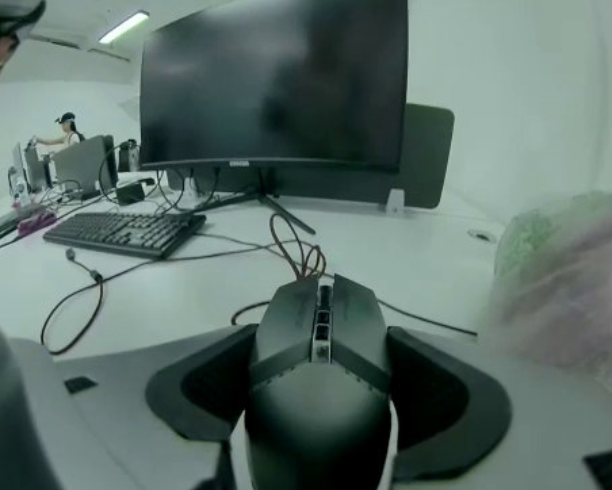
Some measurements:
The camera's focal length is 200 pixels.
> In this photo, does the point at (408, 270) lie less than 20 cm from the point the shot was taken from? Write 1 for yes and 0 for no.
0
> Any idea how far the point at (408, 270) is from the point at (236, 270)?
Around 24.0 cm.
> Roughly how far is the point at (367, 234) from the point at (308, 161) in the actual scene?
Around 17.9 cm.
